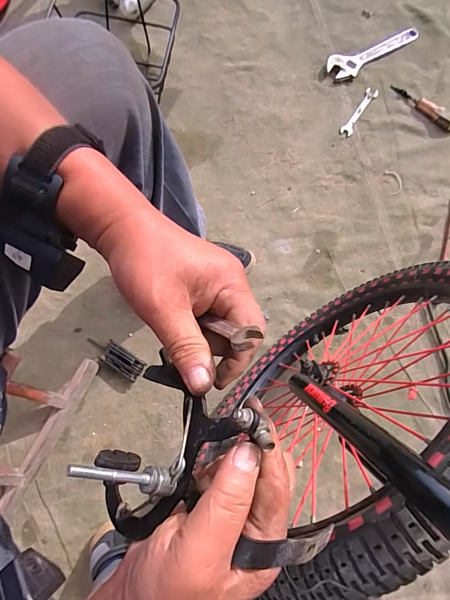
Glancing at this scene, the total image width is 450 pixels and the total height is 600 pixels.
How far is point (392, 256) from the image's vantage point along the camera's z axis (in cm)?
79.2

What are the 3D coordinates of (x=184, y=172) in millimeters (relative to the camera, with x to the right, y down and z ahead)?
(-58, -182, 525)

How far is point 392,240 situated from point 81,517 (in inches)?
32.56

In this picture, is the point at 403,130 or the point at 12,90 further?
the point at 403,130

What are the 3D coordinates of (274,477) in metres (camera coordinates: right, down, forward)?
(0.028, 0.098, 0.198)

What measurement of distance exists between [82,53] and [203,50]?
707mm

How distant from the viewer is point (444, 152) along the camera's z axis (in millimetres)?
827

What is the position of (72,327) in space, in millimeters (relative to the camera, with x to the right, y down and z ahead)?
(-307, 56, 745)

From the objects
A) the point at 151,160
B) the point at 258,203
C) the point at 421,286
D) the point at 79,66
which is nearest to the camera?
the point at 79,66

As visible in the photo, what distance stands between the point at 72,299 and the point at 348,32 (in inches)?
35.18

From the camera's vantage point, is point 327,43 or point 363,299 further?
point 327,43

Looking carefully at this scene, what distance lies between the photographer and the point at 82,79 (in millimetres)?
297

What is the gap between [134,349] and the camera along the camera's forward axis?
2.434 ft

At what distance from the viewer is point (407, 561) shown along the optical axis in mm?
244

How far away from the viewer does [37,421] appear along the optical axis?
2.319 ft

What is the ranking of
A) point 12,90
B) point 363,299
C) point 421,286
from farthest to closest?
point 363,299, point 421,286, point 12,90

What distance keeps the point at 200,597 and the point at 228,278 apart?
0.541 feet

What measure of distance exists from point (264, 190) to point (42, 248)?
63.2 cm

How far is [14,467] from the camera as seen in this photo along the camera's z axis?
0.664 m

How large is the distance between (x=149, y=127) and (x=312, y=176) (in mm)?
531

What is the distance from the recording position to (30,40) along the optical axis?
0.297 meters

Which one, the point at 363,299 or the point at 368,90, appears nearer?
the point at 363,299

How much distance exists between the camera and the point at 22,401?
2.280ft
